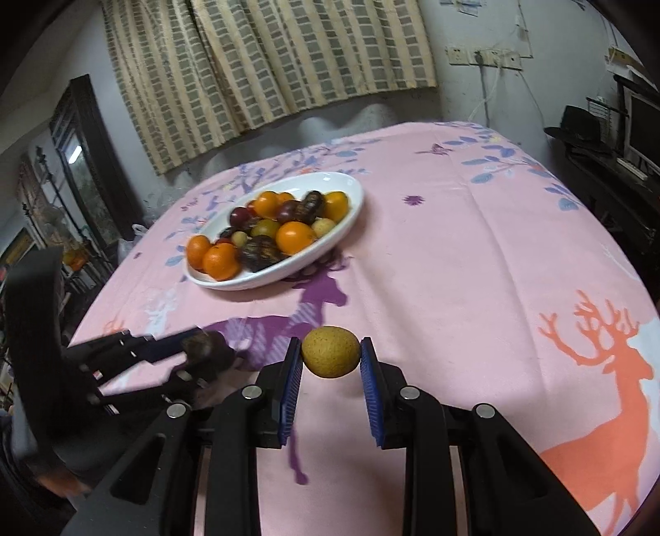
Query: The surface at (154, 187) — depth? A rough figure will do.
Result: 1237 mm.
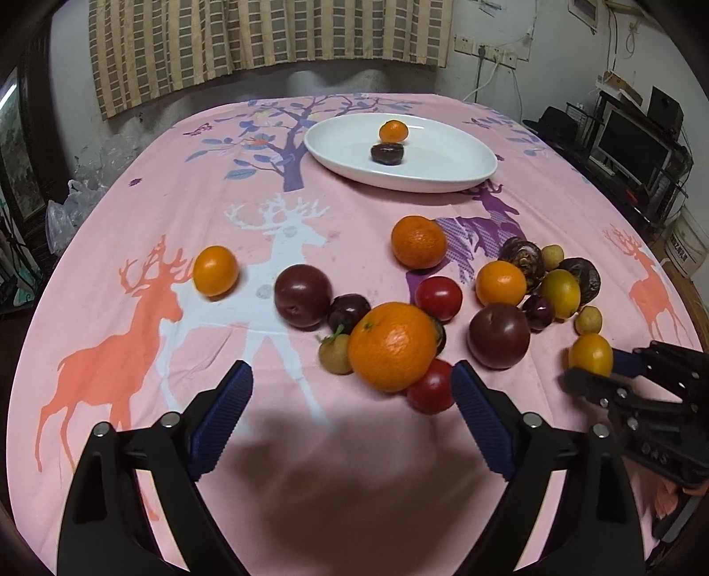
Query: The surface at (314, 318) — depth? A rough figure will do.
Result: 166 mm.
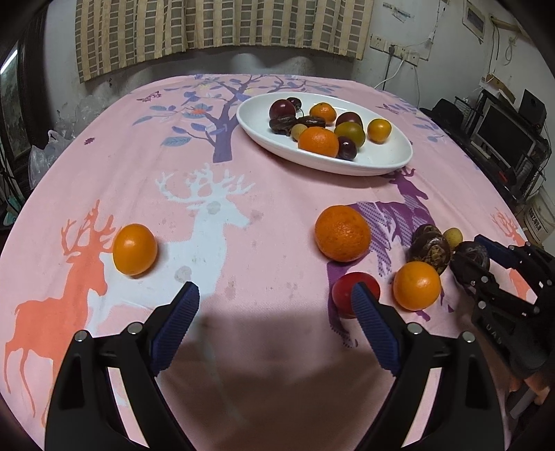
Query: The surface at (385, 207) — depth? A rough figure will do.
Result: 203 mm.
